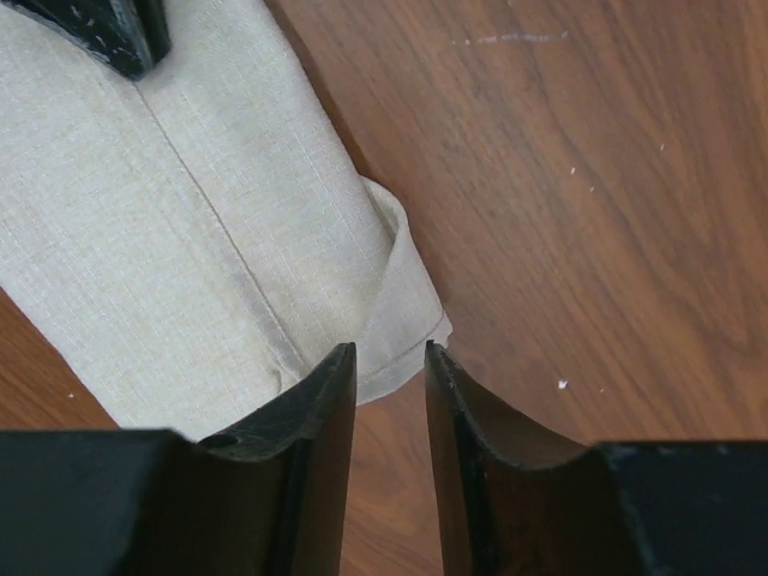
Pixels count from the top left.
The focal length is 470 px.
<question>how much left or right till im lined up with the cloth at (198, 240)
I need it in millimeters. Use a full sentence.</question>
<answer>Centering the tool tip on the cloth calls for a sideways translation of 85 millimetres to the left.</answer>
